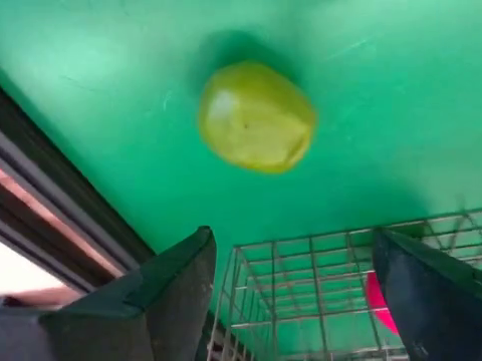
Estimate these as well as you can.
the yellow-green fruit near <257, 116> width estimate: 0.047 meters.
